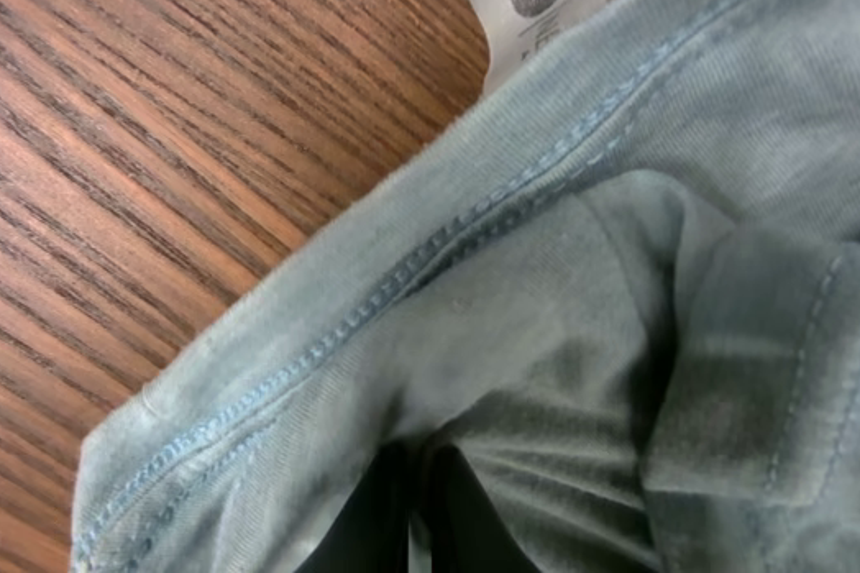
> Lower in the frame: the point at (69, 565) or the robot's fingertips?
The point at (69, 565).
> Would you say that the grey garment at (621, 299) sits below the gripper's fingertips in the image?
No.
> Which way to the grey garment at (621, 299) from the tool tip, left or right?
Right.
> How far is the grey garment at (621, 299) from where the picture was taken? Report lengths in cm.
8.4 cm.
